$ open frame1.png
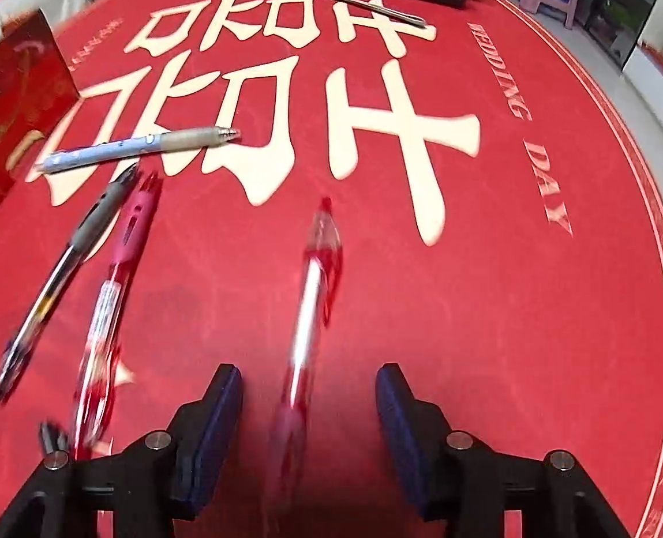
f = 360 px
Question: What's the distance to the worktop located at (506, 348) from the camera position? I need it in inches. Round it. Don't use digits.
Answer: Five inches

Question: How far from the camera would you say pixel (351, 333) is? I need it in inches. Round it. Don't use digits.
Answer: Five inches

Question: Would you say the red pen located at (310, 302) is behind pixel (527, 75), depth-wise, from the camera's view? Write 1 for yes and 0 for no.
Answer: 0

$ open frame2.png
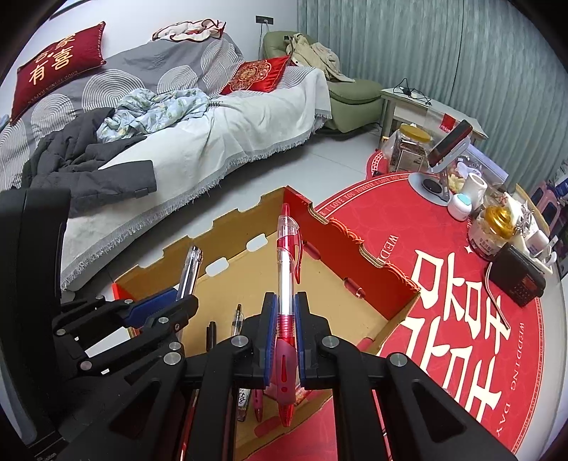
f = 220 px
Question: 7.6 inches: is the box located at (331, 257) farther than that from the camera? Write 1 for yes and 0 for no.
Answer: 1

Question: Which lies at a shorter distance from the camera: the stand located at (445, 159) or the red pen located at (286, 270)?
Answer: The red pen

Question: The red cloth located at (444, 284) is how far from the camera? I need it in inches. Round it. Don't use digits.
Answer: Twelve inches

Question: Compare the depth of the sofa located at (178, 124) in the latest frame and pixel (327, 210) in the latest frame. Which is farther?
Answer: The sofa located at (178, 124) in the latest frame

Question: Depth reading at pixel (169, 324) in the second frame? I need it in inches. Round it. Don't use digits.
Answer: Four inches

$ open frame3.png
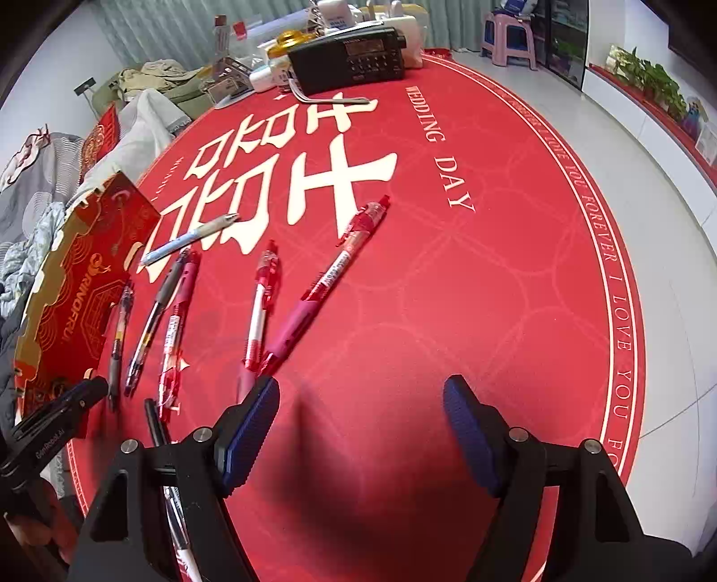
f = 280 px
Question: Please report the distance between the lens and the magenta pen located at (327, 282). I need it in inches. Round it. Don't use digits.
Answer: Six inches

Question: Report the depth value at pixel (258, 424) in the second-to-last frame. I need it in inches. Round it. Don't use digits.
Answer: Seven inches

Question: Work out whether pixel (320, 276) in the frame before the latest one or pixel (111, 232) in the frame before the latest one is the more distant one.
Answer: Pixel (111, 232) in the frame before the latest one

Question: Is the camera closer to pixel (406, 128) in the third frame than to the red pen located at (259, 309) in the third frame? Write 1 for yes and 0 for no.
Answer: 0

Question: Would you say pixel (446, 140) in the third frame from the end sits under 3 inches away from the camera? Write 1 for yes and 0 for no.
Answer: 0

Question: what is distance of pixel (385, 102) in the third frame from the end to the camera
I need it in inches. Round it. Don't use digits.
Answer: Eight inches

